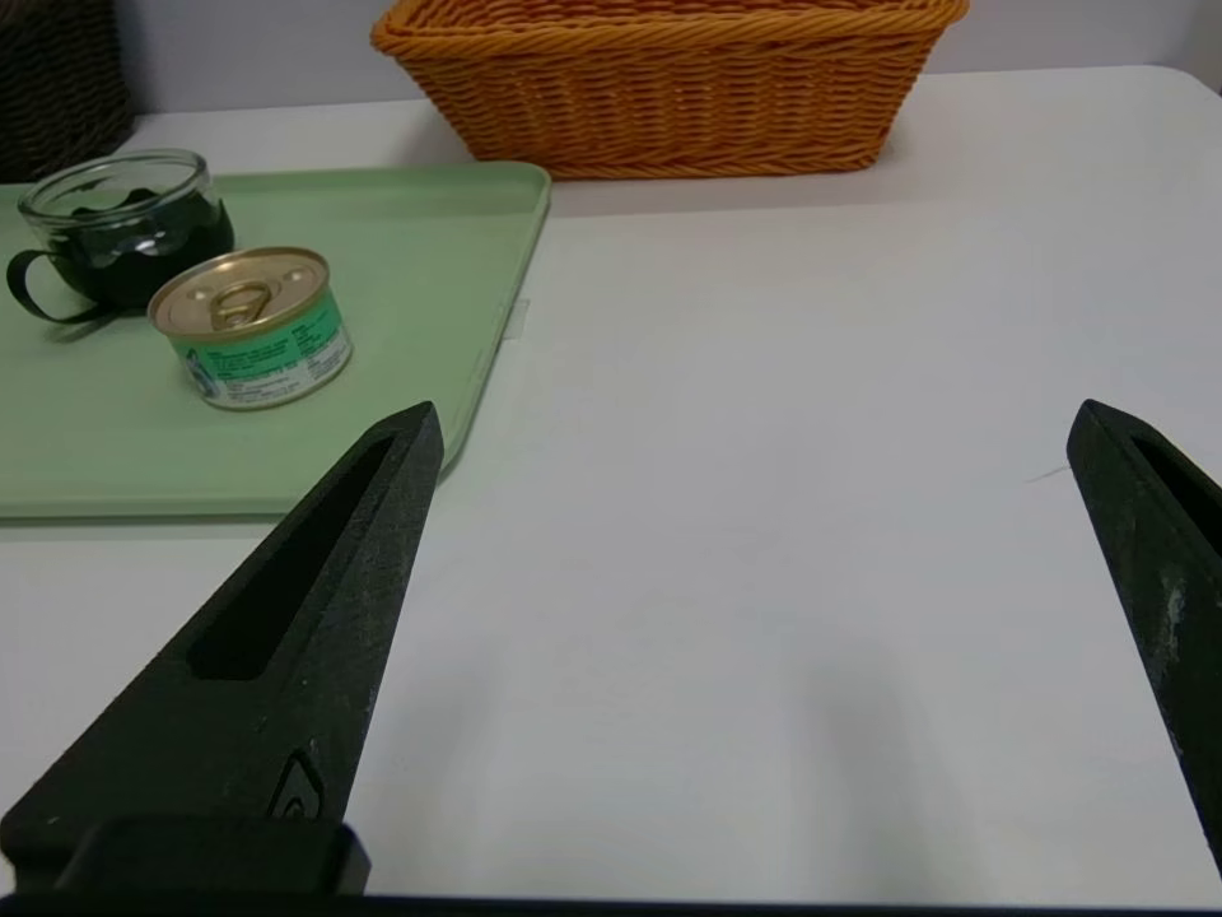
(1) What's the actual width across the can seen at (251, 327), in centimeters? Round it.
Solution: about 6 centimeters
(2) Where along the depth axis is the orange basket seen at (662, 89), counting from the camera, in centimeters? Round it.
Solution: about 41 centimeters
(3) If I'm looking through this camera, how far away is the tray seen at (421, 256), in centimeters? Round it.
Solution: about 40 centimeters
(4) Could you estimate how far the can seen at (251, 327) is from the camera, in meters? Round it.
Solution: about 0.29 meters
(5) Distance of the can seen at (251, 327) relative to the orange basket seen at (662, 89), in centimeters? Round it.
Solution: about 23 centimeters
